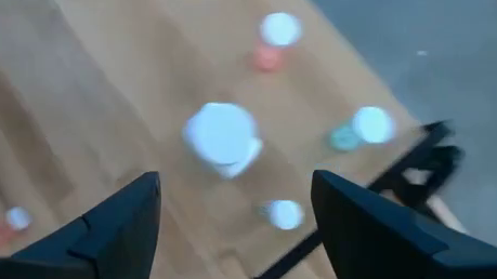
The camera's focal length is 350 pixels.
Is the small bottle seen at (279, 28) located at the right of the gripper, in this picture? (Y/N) Y
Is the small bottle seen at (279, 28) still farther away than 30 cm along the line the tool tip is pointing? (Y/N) N
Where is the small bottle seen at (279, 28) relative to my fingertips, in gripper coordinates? 4.2 cm to the right, 3.2 cm up, 17.4 cm forward
